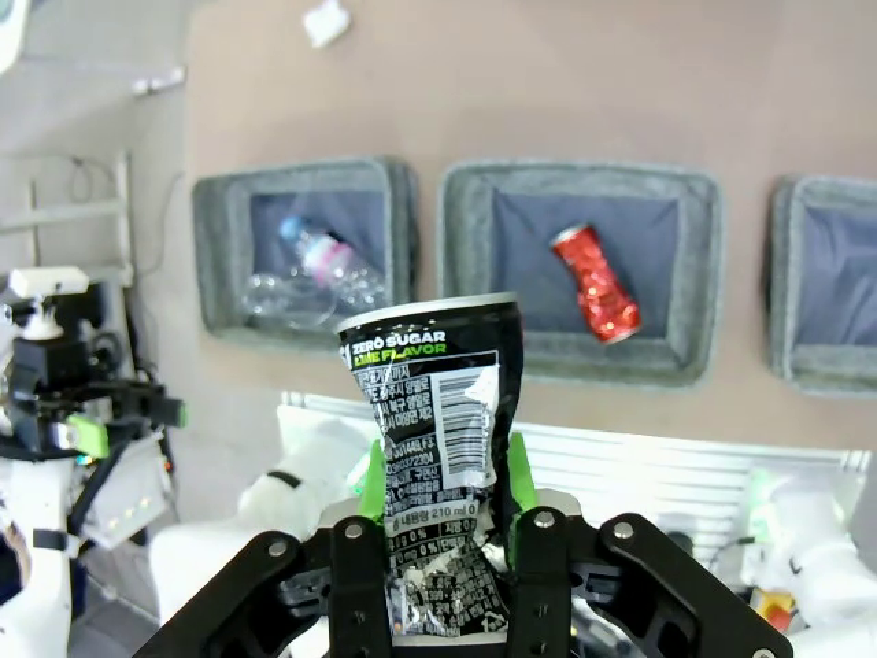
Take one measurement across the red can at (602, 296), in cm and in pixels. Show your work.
True size ≈ 12.6 cm
Endpoints: (566, 231), (625, 338)
Size in the image = √((625 − 566)² + (338 − 231)²) = 122 px
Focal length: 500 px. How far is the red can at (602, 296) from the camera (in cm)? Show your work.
Distance = focal length × true size / size in the image = 500 × 12.6 / 122 = 51.6 cm
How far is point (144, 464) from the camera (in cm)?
219.7
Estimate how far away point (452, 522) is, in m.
0.117
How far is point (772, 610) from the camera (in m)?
0.628
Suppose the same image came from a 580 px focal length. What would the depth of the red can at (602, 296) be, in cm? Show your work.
Distance = focal length × true size / size in the image = 580 × 12.6 / 122 = 59.9 cm
